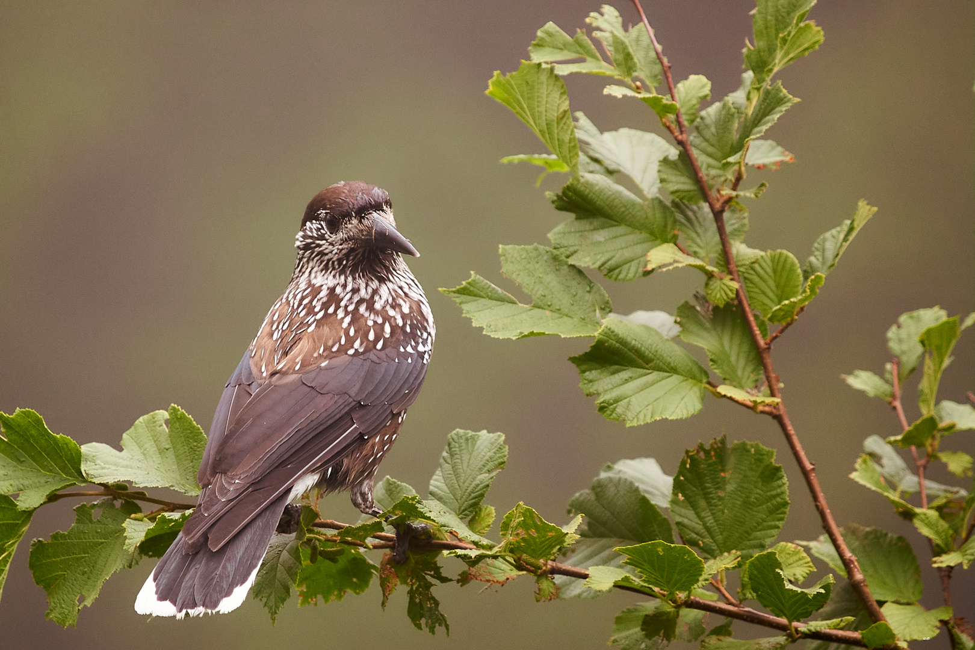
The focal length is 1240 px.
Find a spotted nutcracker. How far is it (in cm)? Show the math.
Location: (305, 401)
Endpoints: (191, 614), (390, 204)
Apparent size = √((390 - 191)² + (614 - 204)²) = 456 px
Physical size ≈ 27.8 cm
Distance from the camera = focal length × physical size / apparent size = 1240 × 27.8 / 456 = 75.6 cm
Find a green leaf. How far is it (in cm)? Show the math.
Location: (548, 291)
Endpoints: (441, 289), (608, 299)
Apparent size = √((608 - 441)² + (299 - 289)²) = 167 px
Physical size ≈ 10.1 cm
Distance from the camera = focal length × physical size / apparent size = 1240 × 10.1 / 167 = 75.0 cm
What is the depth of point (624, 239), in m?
0.765
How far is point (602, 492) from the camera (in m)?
0.761
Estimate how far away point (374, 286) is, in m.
0.812
